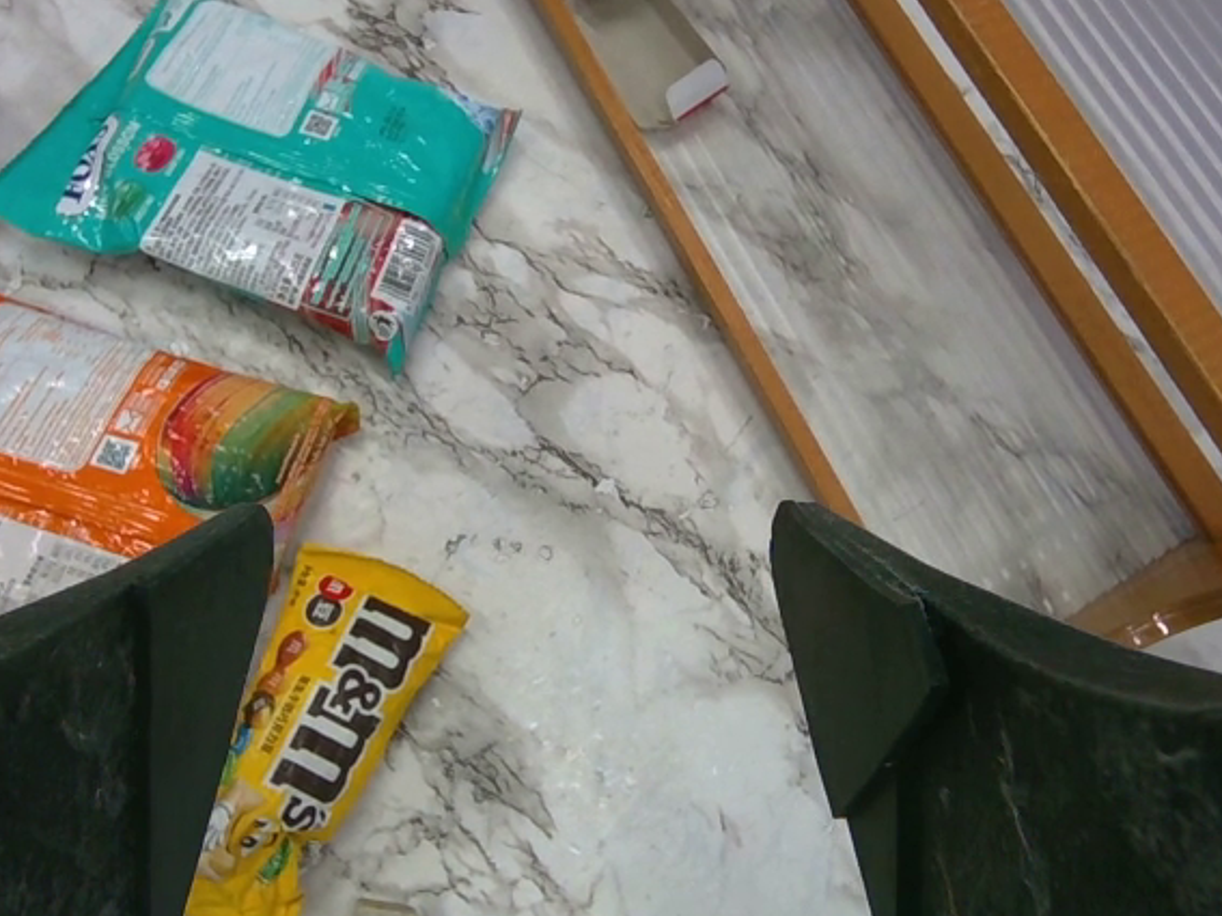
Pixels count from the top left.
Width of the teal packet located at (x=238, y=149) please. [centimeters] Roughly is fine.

Around 16 cm across.

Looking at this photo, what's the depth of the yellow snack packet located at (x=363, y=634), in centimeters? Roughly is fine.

Its depth is about 29 cm.

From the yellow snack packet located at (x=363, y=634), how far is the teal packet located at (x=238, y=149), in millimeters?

191 mm

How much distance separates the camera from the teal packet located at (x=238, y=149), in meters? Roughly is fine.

0.33 m or so.

